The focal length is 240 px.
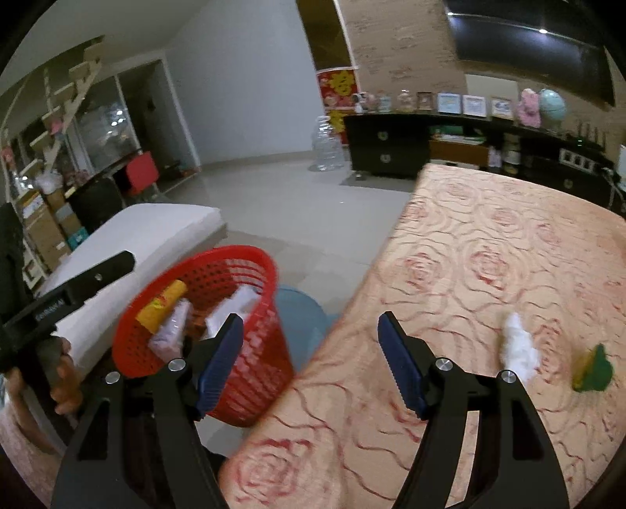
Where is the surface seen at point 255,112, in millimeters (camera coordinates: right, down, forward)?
(-571, -1506, 2120)

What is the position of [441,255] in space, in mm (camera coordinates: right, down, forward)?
(172, -3, 287)

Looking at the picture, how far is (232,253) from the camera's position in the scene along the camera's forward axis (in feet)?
1.00

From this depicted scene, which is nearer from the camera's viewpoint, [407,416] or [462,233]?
[407,416]

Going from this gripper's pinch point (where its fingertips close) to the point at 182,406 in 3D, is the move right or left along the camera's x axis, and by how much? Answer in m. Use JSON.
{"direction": "left", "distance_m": 0.038}

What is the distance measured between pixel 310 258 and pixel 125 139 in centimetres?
326.0

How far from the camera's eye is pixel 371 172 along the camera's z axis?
1.43m

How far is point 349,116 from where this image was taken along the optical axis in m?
1.24

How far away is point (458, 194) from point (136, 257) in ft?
2.27

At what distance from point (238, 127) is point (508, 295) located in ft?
9.34

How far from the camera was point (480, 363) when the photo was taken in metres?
0.17

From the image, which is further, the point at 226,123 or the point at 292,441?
the point at 226,123

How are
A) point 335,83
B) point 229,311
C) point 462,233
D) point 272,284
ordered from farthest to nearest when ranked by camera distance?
point 335,83 > point 462,233 > point 229,311 > point 272,284

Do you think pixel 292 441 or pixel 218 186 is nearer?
pixel 292 441

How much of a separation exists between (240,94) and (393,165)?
1861mm

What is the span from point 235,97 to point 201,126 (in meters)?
0.88

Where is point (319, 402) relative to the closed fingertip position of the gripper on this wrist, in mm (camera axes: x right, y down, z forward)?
(6, 89, 54)

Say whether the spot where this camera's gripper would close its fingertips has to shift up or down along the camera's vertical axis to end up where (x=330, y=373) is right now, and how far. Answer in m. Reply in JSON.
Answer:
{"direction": "down", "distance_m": 0.069}

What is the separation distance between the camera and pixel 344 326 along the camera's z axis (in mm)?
242

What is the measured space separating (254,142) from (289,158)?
51.0 centimetres

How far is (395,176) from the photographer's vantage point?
144.7cm

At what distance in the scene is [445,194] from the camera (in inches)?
16.00

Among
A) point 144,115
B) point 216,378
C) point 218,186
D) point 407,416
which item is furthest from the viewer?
point 144,115

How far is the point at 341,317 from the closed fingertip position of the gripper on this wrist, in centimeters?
13.1

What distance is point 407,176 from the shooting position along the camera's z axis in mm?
1426

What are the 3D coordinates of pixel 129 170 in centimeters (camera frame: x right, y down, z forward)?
(-164.5, -79.2, 162.7)

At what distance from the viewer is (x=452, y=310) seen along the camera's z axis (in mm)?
222
